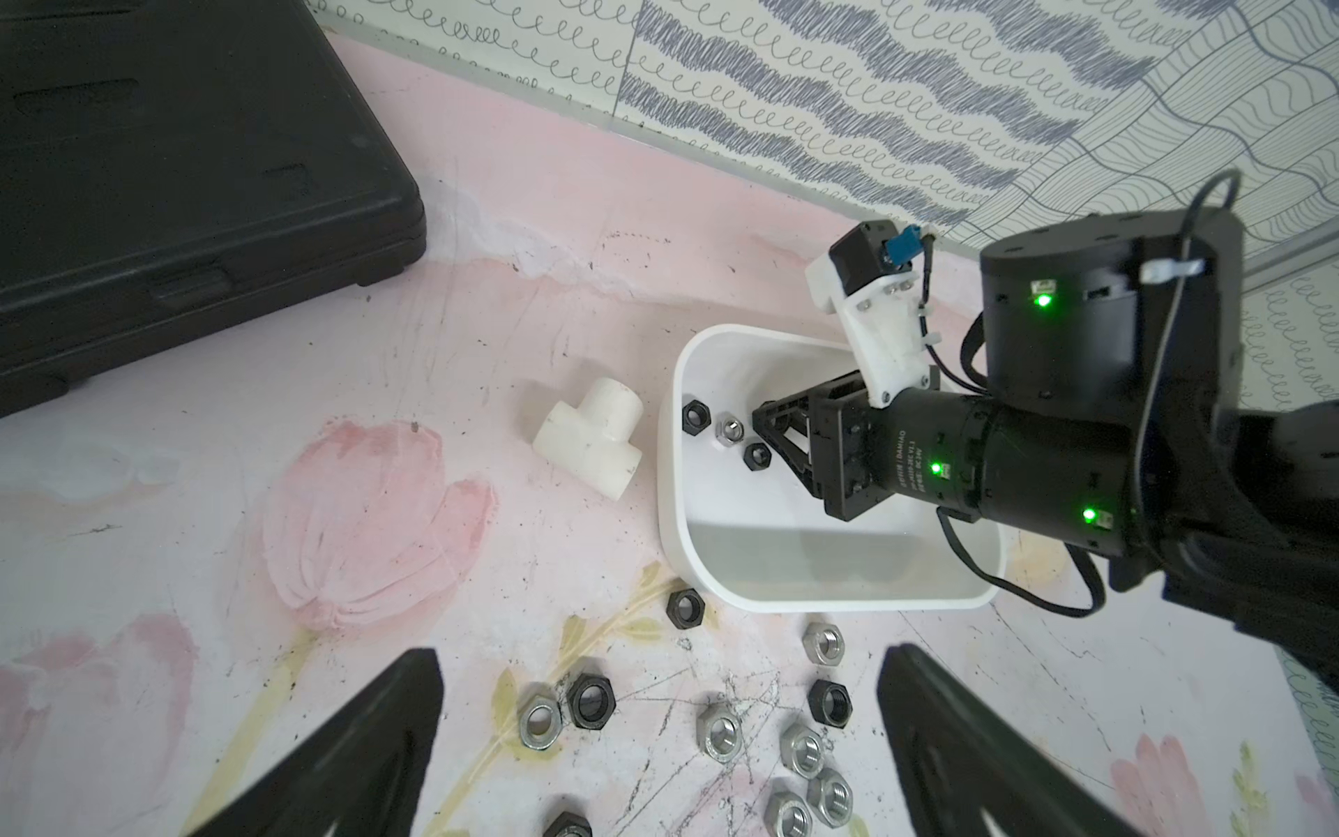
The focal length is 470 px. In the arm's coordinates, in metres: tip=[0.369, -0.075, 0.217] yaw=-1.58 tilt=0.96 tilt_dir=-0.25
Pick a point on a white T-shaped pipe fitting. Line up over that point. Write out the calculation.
White T-shaped pipe fitting: pixel (591, 434)
Where the gripper would land: (551, 660)
Gap right in the image ≈ 0.009 m
Gap up in the image ≈ 0.116 m
Image right, in the arm's axes = (cos(yaw), sin(yaw)) = (cos(-1.58), sin(-1.58)) = (-0.009, -1.000)
Image up, in the arm's axes = (-sin(yaw), cos(yaw)) = (1.000, -0.009)
Move = gap right × image right + gap up × image up = 0.009 × (-0.009, -1.000) + 0.116 × (1.000, -0.009) = (0.116, -0.010) m
Target = tip + move = (0.369, -0.075) + (0.116, -0.010) = (0.485, -0.085) m
Distance to move = √(0.116² + (-0.010)²) = 0.116 m
Lined up already (within 0.02 m)? 0.116 ≥ 0.02, so no
